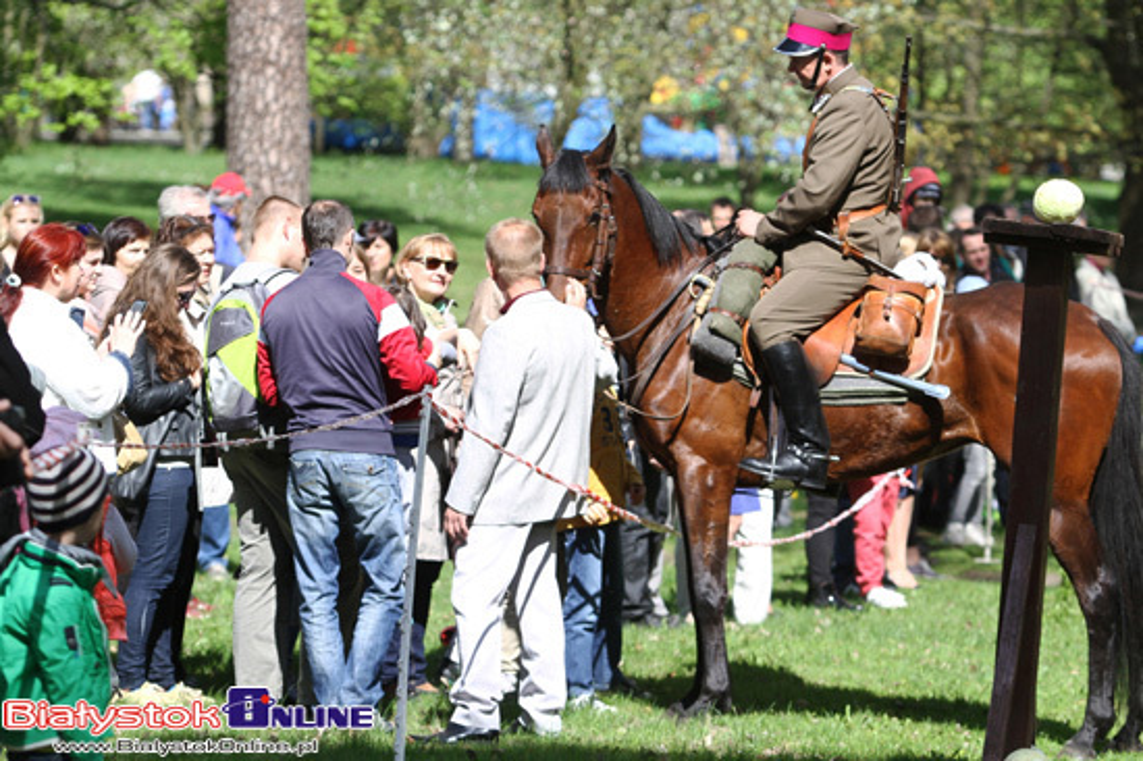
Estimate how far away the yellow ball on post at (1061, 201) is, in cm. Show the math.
Edge pixels: (1032, 201), (1084, 201)
True size: about 20.3 cm
Size in pixels = 1084 - 1032 = 52 px
Focal length: about 2990 px
Distance = focal length * true size / size in pixels = 2990 * 20.3 / 52 = 1167.2 cm
